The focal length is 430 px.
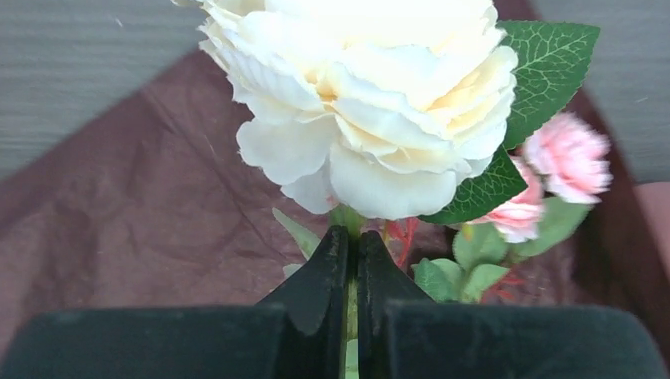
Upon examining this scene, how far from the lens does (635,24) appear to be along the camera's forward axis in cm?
31.8

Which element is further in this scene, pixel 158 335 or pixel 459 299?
pixel 459 299

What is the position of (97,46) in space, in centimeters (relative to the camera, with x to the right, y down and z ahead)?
(-16.1, -9.7, 29.9)

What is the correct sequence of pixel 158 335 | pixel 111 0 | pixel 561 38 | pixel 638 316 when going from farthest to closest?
pixel 111 0 → pixel 638 316 → pixel 561 38 → pixel 158 335

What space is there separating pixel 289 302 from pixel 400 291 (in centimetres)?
2.2

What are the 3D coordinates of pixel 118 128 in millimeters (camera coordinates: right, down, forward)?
(-144, -41, 295)

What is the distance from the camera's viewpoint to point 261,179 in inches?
12.35

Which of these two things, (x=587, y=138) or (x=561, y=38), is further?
(x=587, y=138)

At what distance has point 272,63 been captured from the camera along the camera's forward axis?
0.089 metres

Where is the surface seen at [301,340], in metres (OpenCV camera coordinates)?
(-0.003, 0.015, 0.044)

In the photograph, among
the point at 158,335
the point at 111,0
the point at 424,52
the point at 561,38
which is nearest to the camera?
the point at 158,335

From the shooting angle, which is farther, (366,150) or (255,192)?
(255,192)

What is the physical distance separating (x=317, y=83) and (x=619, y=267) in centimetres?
28.7

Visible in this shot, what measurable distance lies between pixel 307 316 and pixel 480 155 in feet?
0.174

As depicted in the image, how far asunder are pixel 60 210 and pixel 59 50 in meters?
0.108

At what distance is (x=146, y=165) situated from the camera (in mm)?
301

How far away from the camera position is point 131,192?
302 millimetres

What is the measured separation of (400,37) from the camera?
8.9 cm

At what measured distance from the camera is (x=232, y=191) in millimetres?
314

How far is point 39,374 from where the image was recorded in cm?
3.2

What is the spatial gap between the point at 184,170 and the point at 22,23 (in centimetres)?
14.2

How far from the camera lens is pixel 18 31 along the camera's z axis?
0.967 feet

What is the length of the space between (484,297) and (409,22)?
29.3 cm
